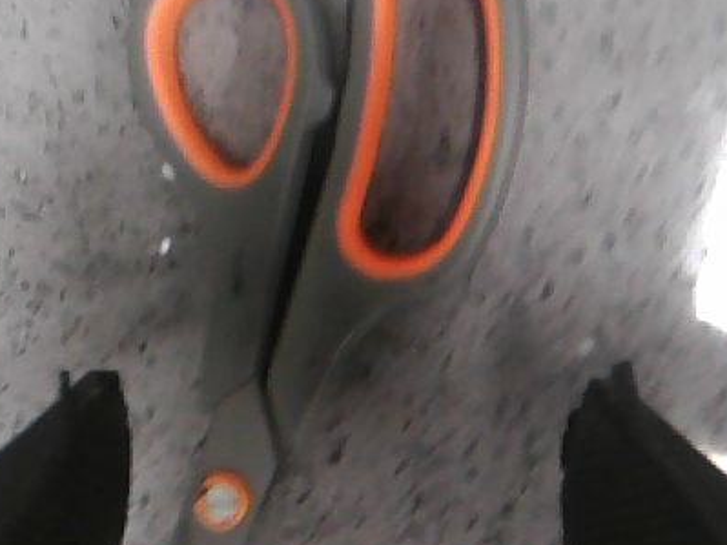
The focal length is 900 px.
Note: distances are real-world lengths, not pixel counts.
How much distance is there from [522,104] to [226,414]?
0.082 metres

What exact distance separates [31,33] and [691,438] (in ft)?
0.505

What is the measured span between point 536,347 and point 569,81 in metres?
0.051

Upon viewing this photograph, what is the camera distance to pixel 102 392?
0.351 feet

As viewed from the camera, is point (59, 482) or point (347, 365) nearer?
point (59, 482)

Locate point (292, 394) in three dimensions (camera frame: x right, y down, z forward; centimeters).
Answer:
(-1.4, 2.3, 17.4)

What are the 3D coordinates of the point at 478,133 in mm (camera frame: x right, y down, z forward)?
(22, -26, 169)

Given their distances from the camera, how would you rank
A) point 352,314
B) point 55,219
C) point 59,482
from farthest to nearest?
point 55,219 → point 352,314 → point 59,482

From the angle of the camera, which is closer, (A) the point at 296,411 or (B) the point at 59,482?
(B) the point at 59,482

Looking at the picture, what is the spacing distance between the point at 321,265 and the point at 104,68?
0.064 metres

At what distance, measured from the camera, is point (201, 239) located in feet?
0.607

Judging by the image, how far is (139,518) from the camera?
0.641 ft

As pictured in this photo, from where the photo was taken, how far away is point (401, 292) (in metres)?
0.167

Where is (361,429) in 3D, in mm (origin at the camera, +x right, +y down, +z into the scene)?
(0, 31, 183)

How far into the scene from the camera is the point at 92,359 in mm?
193

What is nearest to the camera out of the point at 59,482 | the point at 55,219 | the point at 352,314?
the point at 59,482

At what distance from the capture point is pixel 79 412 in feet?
0.328

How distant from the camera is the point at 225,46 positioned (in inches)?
7.08

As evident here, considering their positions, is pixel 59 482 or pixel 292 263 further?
pixel 292 263

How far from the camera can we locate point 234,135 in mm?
182

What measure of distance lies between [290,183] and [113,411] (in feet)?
0.239

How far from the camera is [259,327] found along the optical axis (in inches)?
6.84

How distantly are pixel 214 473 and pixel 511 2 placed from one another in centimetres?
10.7
